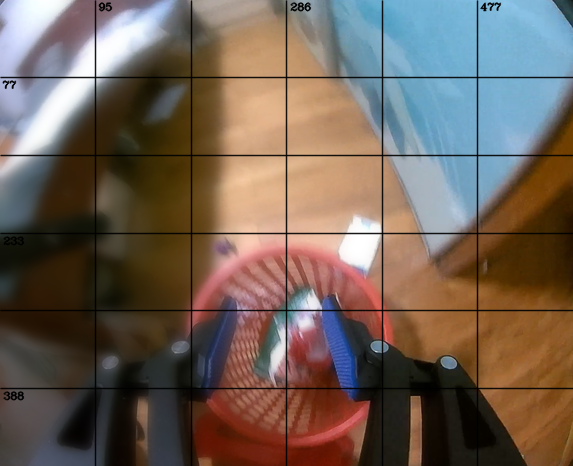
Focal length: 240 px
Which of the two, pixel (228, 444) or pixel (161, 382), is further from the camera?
Pixel (228, 444).
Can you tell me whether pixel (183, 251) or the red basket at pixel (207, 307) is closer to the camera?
The red basket at pixel (207, 307).
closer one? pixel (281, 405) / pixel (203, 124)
Pixel (281, 405).
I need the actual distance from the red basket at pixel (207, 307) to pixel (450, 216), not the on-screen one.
43 cm.
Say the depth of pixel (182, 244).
65 cm.
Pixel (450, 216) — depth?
37 cm.
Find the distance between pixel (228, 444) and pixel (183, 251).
51 cm.
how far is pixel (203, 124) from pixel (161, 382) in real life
95 cm.
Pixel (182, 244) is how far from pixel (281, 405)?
49 cm.
